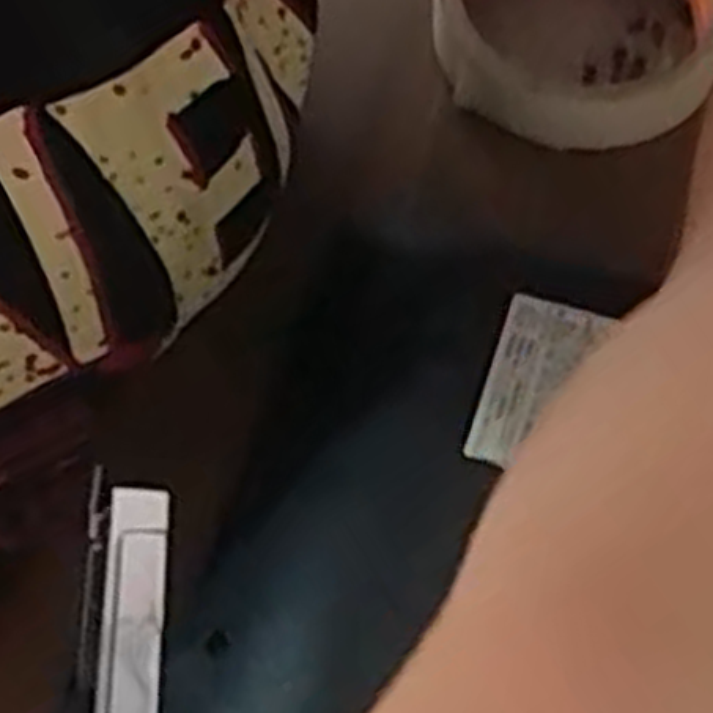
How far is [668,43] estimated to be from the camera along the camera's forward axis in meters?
0.387

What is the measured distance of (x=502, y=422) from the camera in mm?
284

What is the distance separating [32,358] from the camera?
0.762 ft

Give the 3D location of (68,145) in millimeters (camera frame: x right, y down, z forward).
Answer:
(-49, -36, 218)

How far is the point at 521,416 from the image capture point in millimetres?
283

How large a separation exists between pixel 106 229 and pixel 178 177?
1.7 centimetres

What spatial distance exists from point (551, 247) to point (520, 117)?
4.4 centimetres

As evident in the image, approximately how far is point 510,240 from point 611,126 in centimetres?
4.3

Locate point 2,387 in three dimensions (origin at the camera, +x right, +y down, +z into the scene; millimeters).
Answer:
(-65, 6, 232)

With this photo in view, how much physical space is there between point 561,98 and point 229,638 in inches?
7.08

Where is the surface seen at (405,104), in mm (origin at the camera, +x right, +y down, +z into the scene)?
(15, -75, 372)

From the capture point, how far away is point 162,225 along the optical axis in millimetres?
234

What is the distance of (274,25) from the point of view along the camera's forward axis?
0.835 ft

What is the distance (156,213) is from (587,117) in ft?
0.534

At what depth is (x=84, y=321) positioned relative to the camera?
233mm

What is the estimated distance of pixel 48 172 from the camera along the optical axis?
0.717ft

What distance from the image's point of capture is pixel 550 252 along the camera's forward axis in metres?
0.346
